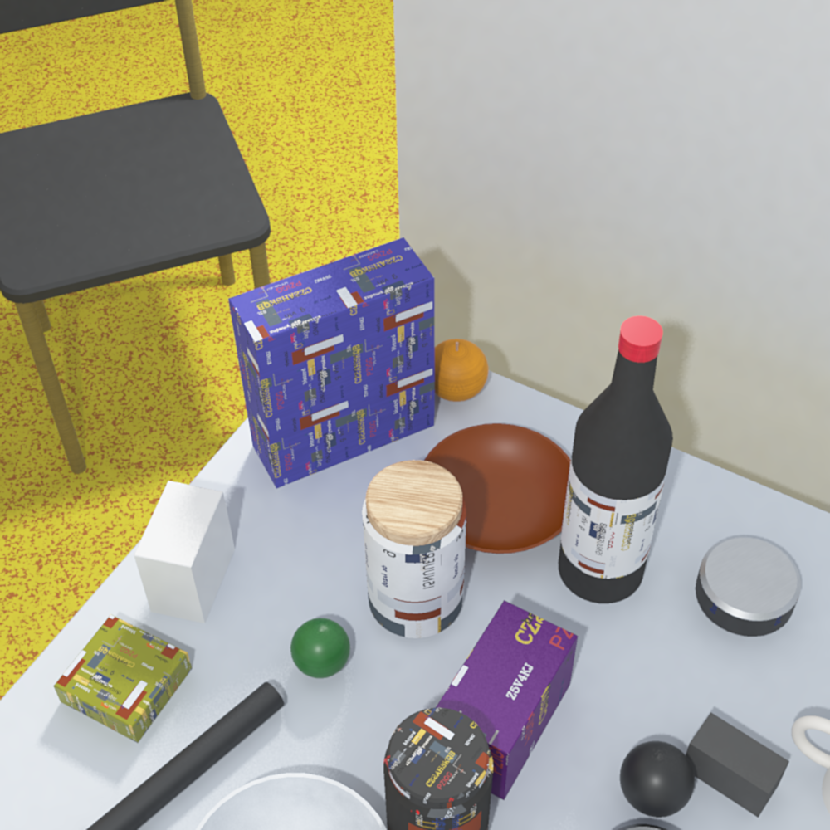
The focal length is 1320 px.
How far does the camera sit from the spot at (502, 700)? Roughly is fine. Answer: 998 millimetres
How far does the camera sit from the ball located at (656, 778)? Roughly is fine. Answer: 983 millimetres
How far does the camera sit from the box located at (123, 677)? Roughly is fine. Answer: 1071 millimetres
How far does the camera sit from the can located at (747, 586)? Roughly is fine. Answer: 1114 millimetres
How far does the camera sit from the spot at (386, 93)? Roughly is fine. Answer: 3123 millimetres
